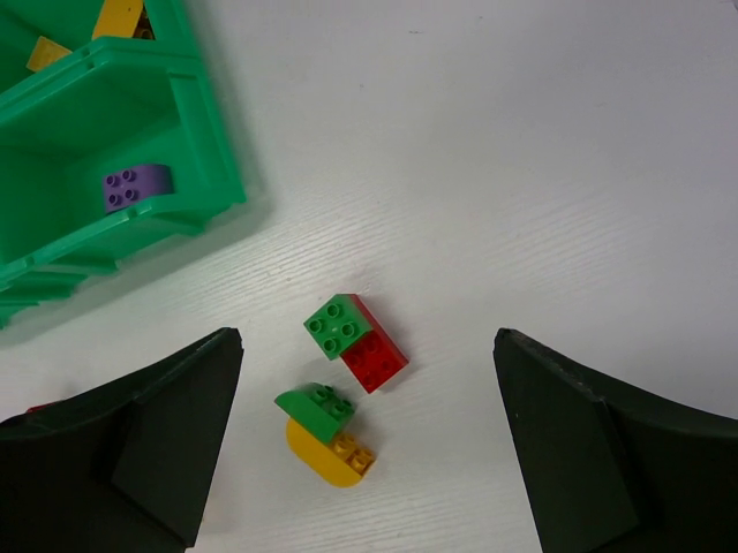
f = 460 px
Input: From the camera's view, to catch the green brick at column 314, row 403 before it topples sideways into the purple lego at column 127, row 187, put the support on its right or left side? Format: JSON
Output: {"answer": "left"}
Input: Does a band rising from the image's bottom edge touch the purple lego at column 127, row 187 before it touches the green brick at column 314, row 403? Format: JSON
Output: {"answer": "no"}
Input: An arrow in the image starts at the green brick at column 314, row 403 and ends at the purple lego at column 127, row 187. Ignoring vertical movement, which way does it point, left or right? Format: JSON
Output: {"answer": "left"}
Input: Starting a slow downward pan at the top of the picture, which would a viewer see before the other: the purple lego at column 127, row 187 or the green brick at column 314, row 403? Format: JSON
Output: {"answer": "the purple lego"}
